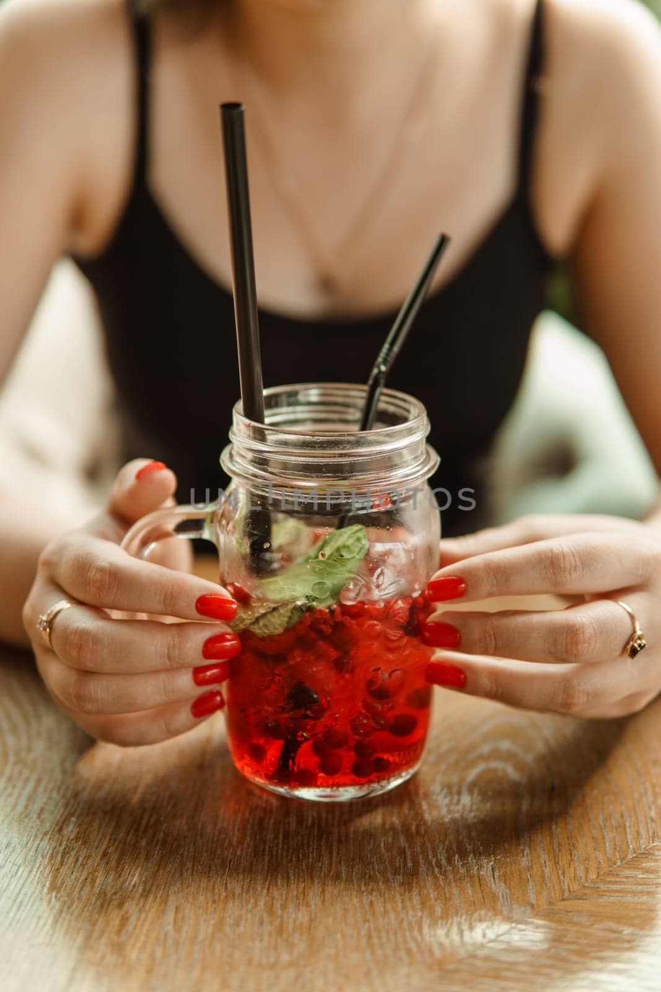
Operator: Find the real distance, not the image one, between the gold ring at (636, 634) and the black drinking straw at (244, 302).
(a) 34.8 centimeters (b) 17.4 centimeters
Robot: b
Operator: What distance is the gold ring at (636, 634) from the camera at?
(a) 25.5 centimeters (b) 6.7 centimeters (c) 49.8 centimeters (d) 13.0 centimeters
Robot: c
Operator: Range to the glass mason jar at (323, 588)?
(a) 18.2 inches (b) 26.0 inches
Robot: a
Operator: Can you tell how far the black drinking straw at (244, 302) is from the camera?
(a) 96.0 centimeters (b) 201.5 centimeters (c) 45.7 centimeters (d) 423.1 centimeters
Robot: c
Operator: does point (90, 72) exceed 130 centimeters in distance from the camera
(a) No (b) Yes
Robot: a
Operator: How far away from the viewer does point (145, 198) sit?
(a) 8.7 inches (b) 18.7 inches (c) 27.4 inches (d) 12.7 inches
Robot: c
